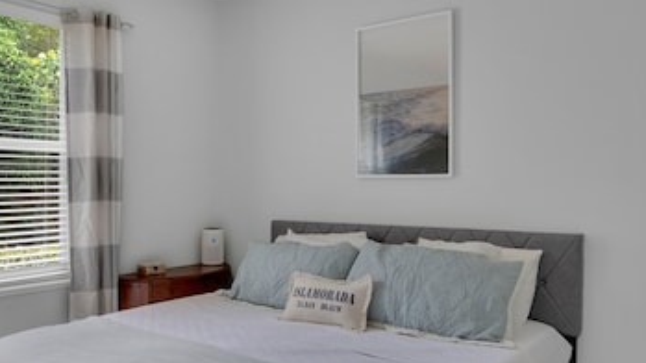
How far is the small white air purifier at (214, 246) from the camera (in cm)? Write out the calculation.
Edges: (212, 227), (212, 265)
Actual size ≈ 26.5 cm
Apparent size = 265 − 227 = 38 px
Focal length ≈ 570 px
Depth = focal length × actual size / apparent size = 570 × 26.5 / 38 = 397.5 cm
